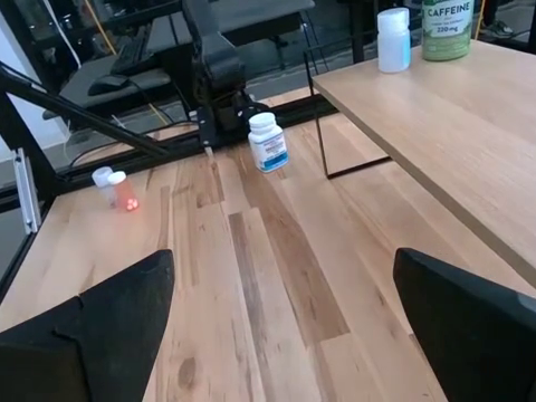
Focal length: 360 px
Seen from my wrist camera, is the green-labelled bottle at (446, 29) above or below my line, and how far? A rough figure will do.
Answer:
Up 9 centimeters
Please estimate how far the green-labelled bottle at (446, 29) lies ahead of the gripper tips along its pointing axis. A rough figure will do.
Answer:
32 centimeters
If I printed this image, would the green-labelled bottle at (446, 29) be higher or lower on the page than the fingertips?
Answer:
Higher
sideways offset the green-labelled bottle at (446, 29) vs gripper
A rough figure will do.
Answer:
Right 19 centimeters
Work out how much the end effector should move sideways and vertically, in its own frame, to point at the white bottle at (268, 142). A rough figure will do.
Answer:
Right 1 centimeter / down 5 centimeters
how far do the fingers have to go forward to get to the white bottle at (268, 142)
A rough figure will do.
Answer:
44 centimeters
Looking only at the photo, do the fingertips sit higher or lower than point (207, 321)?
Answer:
Higher
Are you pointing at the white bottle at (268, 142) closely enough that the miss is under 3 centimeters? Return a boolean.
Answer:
False
